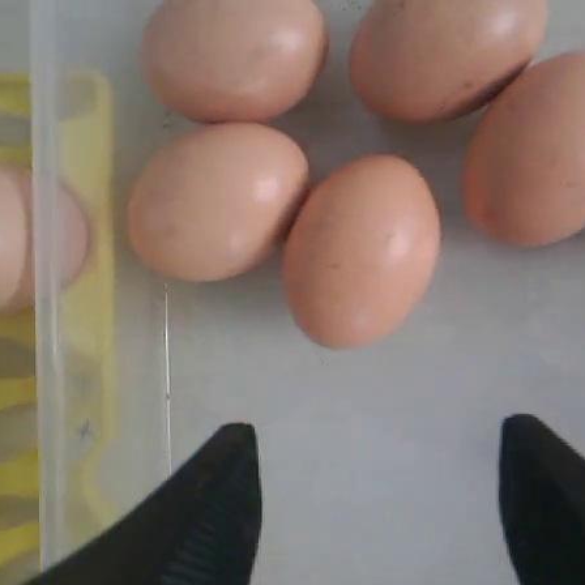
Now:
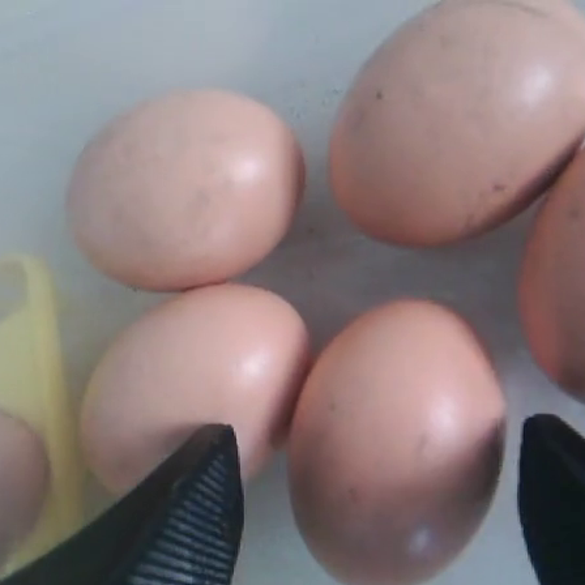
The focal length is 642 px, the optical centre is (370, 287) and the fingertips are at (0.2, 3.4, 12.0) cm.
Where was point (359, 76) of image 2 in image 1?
out of view
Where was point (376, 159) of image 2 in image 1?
[389, 49]
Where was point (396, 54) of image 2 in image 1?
out of view
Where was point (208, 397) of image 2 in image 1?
[234, 201]
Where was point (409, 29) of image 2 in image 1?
out of view
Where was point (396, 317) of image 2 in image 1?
[378, 165]
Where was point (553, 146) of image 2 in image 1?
[507, 64]
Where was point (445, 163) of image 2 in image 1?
[436, 61]
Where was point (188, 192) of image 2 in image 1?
[251, 44]
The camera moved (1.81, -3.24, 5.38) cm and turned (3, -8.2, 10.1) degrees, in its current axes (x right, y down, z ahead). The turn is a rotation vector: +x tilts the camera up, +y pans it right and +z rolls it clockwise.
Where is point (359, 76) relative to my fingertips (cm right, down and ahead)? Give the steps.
Match in image 1: out of view, so can't triangulate
Estimated depth ~ 12.5 cm
Right of the camera = (x - centre x) * depth / focal length = (359 - 370) * 12.5 / 642 = -0.2 cm
Down from the camera = (y - centre y) * depth / focal length = (76 - 287) * 12.5 / 642 = -4.1 cm
From the fingertips = (right, down, depth) - fingertips = (-0.2, -4.1, 12.5) - (0.2, 3.4, 12.0) = (-0.4, -7.5, 0.5) cm
Between the fingers? no
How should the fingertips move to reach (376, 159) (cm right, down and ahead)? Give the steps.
Match in image 1: (389, 49)
Lens distortion: small
Corrected for the turn = (389, 49) rotated by (-3, 8.2, -10.1) degrees = (441, 77)
Parallax in y = 77 - 159 = -82 px
Pixels from centre = 77 - 287 = -210 px
Depth = (focal length * move down - pixels from centre * move ahead) / parallax = (642 * (-3.24) - (-210) * 5.38) / (-82) = (-2080.08 - (-1129.8)) / (-82) = -950.28 / (-82) = 11.6 cm
Right of the camera = (x - centre x) * depth / focal length = (376 - 370) * 11.6 / 642 = 0.1 cm
Down from the camera = (y - centre y) * depth / focal length = (159 - 287) * 11.6 / 642 = -2.3 cm
From the fingertips = (right, down, depth) - fingertips = (0.1, -2.3, 11.6) - (0.2, 3.4, 12.0) = (-0.1, -5.7, -0.4) cm
Between the fingers? no
